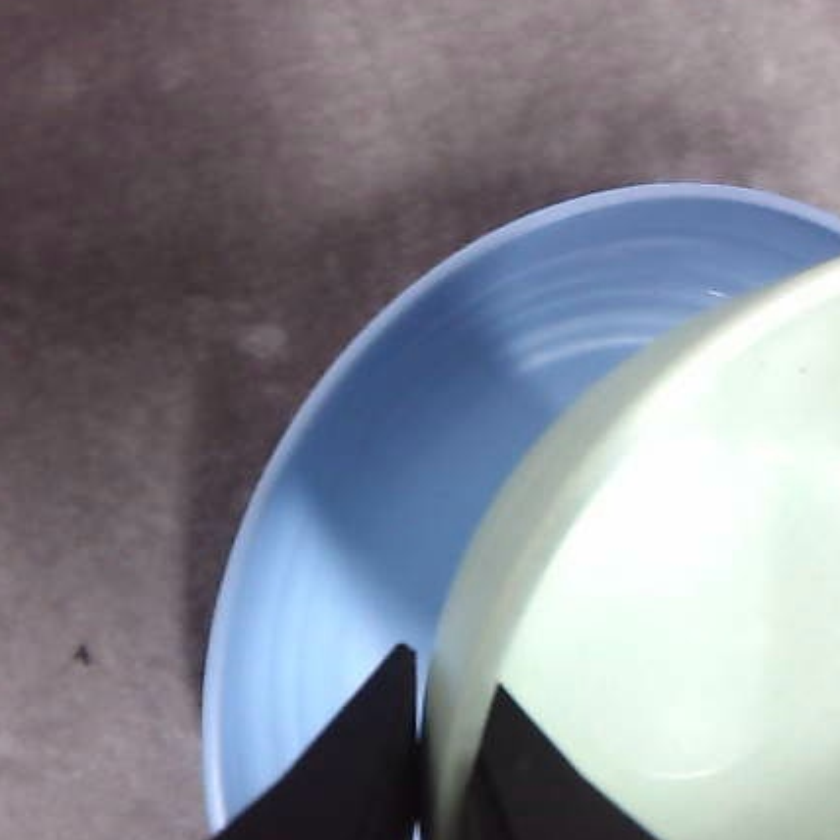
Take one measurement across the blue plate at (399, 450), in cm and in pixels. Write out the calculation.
Actual size ≈ 13.6 cm
Opposite edges: (206, 673), (719, 187)
Size in pixels = √((719 − 206)² + (673 − 187)²) = 707 px
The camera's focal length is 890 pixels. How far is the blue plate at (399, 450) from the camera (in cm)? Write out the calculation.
Distance = focal length × actual size ÷ size in pixels = 890 × 13.6 ÷ 707 = 17.1 cm
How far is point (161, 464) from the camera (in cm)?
17.3
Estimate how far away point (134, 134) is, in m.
0.168
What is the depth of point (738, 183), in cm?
20.9
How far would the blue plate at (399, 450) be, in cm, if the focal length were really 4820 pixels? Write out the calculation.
Distance = focal length × actual size ÷ size in pixels = 4820 × 13.6 ÷ 707 = 92.7 cm
